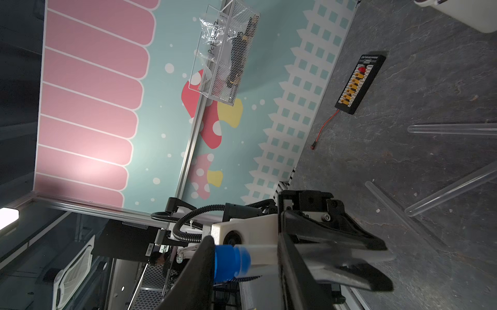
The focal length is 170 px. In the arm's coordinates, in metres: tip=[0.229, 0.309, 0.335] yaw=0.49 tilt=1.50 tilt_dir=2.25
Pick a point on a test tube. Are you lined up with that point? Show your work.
Test tube: at (449, 191)
Going straight down, the gripper lands: right of the picture
Gap right in the picture ≈ 0.007 m (measured parallel to the ground, though from here the point appears left of the landing spot)
Gap up in the picture ≈ 0.131 m
Picture right, in the arm's axes = (cos(yaw), sin(yaw)) = (cos(0.49), sin(0.49)) = (0.882, 0.471)
Picture up, in the arm's axes = (-sin(yaw), cos(yaw)) = (-0.471, 0.882)
Move = gap right * picture right + gap up * picture up = 0.007 * (0.882, 0.471) + 0.131 * (-0.471, 0.882) = (-0.056, 0.119) m
New position = tip + move = (0.229, 0.309) + (-0.056, 0.119) = (0.173, 0.428) m
Length of the move = sqrt((-0.056)^2 + 0.119^2) = 0.132 m
Lined up (within 0.02 m)? 0.132 >= 0.02, so no
